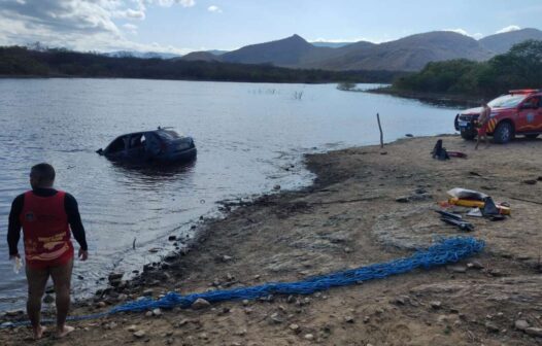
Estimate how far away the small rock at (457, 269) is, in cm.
634.2
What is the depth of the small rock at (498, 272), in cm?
615.2
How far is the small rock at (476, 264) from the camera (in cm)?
637.9
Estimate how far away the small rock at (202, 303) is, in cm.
623.8
